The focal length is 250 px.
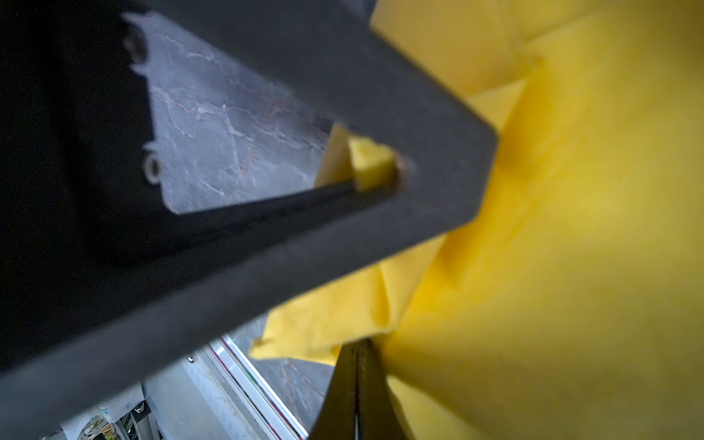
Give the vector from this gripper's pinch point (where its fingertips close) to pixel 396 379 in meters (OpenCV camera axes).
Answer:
(0.014, 0.001, -0.013)

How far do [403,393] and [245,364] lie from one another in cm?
13.9

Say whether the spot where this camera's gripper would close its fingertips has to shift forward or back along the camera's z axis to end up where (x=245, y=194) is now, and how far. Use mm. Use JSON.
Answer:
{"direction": "forward", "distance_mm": 24}

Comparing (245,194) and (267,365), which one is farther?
(267,365)

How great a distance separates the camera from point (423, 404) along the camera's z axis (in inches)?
3.14

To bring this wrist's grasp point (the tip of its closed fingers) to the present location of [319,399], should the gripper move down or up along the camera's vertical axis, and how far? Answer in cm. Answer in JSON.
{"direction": "down", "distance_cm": 4.2}

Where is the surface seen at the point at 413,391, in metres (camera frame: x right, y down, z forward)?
(0.019, 0.054, 0.080)

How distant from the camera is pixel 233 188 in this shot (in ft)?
0.41

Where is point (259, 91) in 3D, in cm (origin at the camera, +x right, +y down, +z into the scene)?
(-3.7, -4.3, 9.5)

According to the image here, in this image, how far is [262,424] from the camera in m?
0.19

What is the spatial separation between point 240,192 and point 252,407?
0.17 meters

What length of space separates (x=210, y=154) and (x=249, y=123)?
4.0 cm

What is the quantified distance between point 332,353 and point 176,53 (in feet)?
0.48

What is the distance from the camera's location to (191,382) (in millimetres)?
266

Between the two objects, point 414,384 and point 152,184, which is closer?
point 152,184

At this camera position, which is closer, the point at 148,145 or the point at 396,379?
the point at 148,145

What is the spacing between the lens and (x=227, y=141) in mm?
115

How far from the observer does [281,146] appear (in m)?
0.10

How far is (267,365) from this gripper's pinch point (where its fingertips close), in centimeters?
9.0

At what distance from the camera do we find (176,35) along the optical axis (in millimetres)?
116

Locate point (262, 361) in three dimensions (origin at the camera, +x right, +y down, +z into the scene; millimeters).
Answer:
(-59, 89, 156)

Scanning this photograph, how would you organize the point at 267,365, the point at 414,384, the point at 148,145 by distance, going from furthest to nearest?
the point at 267,365, the point at 414,384, the point at 148,145

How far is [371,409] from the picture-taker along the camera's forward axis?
0.201 ft

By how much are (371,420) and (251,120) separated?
0.341 ft

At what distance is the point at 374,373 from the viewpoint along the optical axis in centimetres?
7.3

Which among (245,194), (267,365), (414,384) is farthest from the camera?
(267,365)
